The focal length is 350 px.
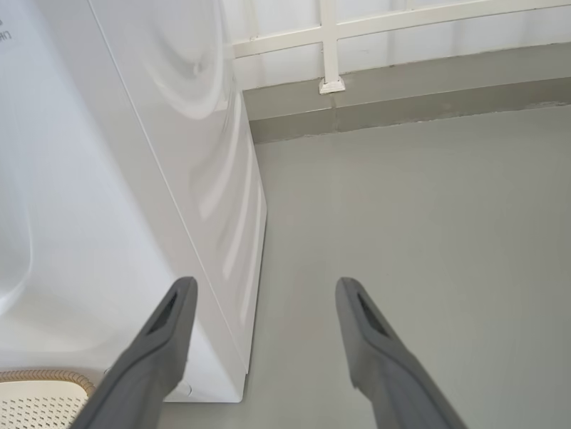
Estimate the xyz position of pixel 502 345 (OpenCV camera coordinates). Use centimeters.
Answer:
(31.5, 19.0, 51.0)

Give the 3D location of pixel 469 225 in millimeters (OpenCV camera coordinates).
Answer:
(359, 25, 719)

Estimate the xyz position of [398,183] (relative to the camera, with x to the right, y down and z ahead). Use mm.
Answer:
(264, -71, 869)

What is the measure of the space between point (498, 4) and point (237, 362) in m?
1.185

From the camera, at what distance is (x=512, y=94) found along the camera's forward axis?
40.75 inches

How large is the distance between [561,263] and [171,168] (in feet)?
2.141

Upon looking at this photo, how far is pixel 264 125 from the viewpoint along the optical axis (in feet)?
3.673

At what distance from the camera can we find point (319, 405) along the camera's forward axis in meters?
0.468

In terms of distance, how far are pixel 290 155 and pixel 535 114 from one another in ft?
2.192

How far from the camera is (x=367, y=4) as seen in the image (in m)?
1.121

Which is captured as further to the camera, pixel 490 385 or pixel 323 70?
pixel 323 70

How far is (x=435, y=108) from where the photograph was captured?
1069mm

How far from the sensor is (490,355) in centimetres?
49.8

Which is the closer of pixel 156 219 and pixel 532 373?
pixel 156 219

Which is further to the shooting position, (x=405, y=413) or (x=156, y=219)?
(x=156, y=219)

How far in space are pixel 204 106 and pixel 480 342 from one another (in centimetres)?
50.8

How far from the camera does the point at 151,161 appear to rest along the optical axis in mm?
279

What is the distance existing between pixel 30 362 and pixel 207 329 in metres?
0.261

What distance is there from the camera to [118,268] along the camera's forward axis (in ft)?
0.940

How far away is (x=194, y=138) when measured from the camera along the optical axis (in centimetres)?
38.8

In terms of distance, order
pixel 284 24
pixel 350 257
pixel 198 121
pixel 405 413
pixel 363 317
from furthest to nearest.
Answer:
1. pixel 284 24
2. pixel 350 257
3. pixel 198 121
4. pixel 363 317
5. pixel 405 413

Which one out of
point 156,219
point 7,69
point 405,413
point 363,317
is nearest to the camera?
point 405,413

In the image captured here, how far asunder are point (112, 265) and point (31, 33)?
0.173 metres
